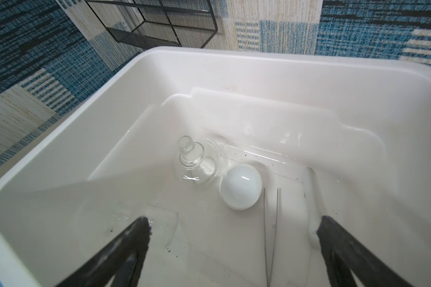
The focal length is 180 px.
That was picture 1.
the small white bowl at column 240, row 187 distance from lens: 0.281 meters
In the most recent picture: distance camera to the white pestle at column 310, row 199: 0.253 meters
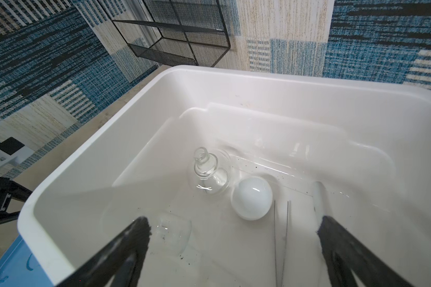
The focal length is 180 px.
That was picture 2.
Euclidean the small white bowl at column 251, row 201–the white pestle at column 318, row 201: 0.103 meters
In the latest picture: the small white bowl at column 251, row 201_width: 0.067 meters
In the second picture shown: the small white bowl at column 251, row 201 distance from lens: 0.287 meters
